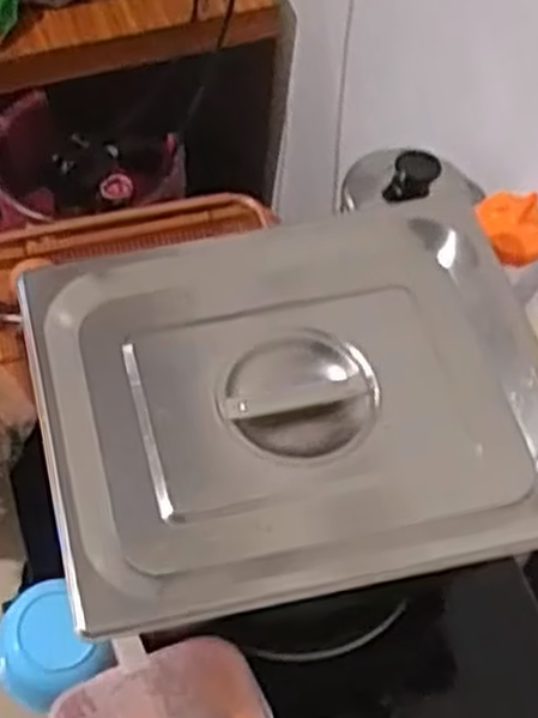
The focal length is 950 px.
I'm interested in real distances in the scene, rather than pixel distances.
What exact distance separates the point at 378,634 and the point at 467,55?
0.681 m

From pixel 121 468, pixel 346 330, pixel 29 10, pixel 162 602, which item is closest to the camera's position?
pixel 162 602

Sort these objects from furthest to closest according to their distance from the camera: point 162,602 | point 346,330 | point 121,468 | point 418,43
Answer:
1. point 418,43
2. point 346,330
3. point 121,468
4. point 162,602

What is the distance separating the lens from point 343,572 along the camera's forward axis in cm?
54.2

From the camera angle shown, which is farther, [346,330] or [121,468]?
[346,330]

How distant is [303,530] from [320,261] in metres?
0.204

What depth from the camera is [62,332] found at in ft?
1.946

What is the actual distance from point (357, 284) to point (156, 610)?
271 millimetres

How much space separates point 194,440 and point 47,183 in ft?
2.367

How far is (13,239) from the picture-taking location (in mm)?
945

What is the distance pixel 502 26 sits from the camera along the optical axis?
1.061 m

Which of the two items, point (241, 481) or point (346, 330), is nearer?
point (241, 481)

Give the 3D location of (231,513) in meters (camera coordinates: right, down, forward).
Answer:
(-0.022, 0.094, 0.567)

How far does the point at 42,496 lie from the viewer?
30.32 inches

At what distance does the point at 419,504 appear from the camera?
58.3 centimetres

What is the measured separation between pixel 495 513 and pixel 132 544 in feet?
0.713

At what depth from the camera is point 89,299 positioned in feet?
2.098

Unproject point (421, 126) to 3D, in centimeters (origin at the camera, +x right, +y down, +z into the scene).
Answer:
(17.8, -27.4, 116.9)

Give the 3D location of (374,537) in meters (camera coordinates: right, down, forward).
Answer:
(0.062, 0.106, 0.561)

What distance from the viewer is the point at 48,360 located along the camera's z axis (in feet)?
1.933

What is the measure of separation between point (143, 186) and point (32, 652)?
70.1cm

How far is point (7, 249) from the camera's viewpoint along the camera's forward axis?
96.5cm
